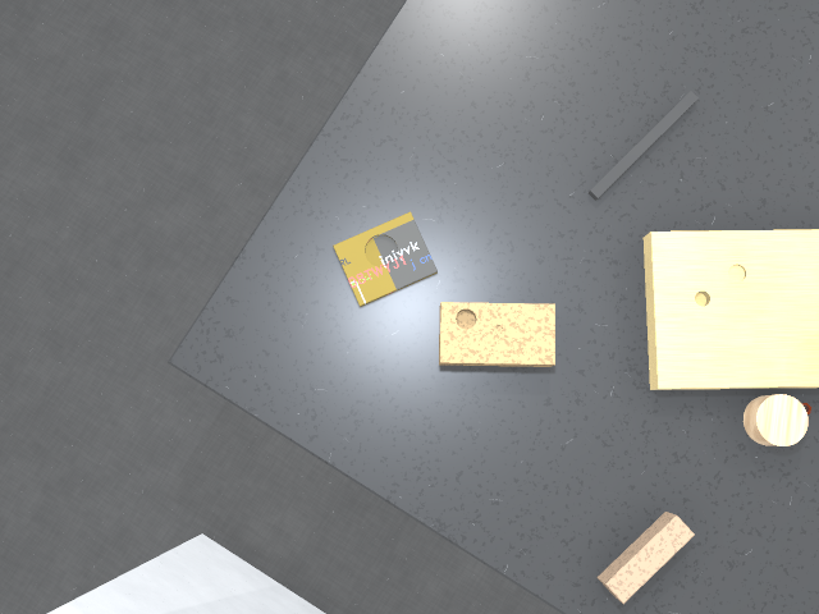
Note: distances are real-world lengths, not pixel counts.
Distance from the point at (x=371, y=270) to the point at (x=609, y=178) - 21.5 centimetres
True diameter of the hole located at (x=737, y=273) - 1.5 centimetres
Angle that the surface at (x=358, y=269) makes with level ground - 0°
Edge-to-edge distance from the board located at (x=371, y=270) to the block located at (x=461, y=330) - 2.6 centimetres
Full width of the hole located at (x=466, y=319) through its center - 1.7 centimetres
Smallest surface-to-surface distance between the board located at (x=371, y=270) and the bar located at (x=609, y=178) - 14.5 centimetres
